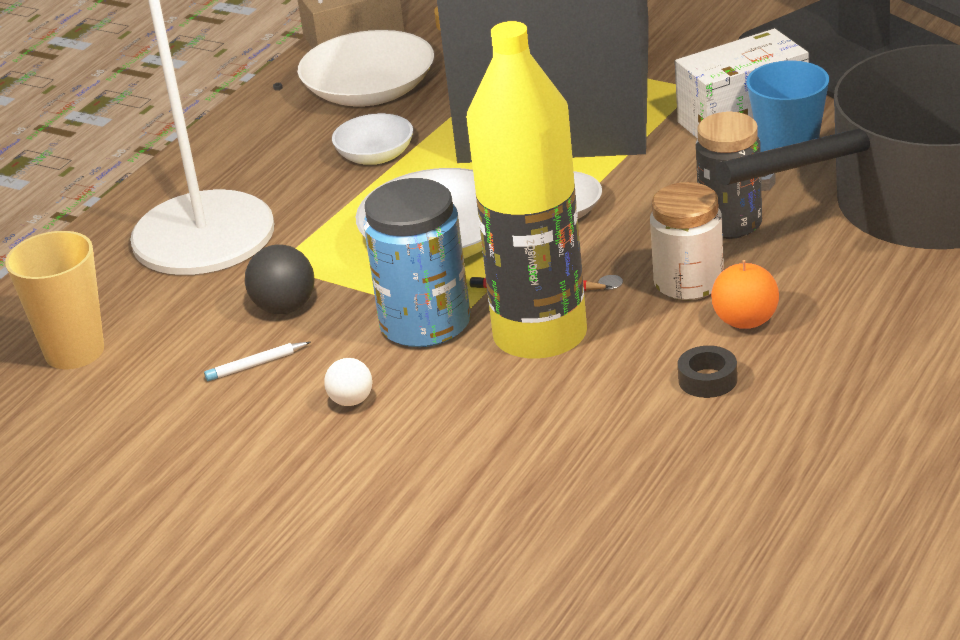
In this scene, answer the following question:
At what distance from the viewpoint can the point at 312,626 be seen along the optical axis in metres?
1.59

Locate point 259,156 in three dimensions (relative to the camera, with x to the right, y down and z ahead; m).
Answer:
(-0.240, -0.178, 2.208)

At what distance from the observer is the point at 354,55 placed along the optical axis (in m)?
2.35

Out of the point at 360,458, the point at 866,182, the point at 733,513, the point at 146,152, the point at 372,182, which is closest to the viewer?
the point at 733,513

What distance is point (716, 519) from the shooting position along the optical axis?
164.4cm

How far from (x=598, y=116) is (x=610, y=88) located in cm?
3.5

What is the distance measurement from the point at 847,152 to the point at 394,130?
0.54 meters

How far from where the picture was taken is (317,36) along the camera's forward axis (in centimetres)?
236.8

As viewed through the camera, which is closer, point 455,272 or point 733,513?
point 733,513

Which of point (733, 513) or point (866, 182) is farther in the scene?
point (866, 182)

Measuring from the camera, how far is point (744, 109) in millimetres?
2121

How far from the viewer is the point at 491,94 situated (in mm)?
1722

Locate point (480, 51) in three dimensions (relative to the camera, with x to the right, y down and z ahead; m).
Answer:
(0.001, -0.274, 2.074)

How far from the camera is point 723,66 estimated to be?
2111 millimetres

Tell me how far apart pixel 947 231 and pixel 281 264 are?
2.062ft

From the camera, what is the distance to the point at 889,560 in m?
1.58

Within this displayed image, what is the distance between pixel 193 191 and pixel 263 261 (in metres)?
0.17
